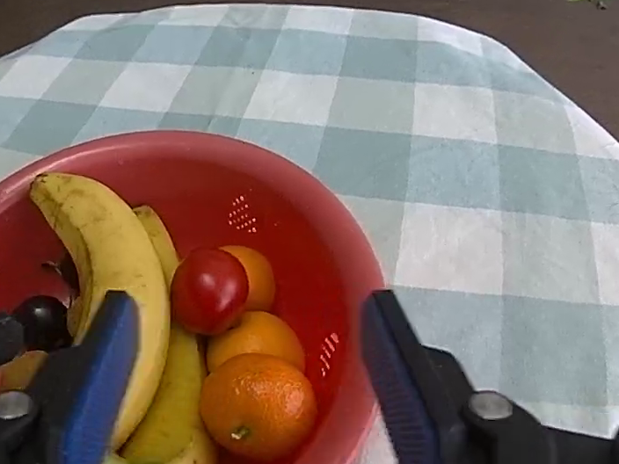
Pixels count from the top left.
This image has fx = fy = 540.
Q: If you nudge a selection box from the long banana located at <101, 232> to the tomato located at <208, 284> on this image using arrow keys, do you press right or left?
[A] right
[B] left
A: A
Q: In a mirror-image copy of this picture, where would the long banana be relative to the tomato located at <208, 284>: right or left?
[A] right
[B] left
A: A
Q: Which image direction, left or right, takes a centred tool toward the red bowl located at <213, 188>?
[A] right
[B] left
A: B
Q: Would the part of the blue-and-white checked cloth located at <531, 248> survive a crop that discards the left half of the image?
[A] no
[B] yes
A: B
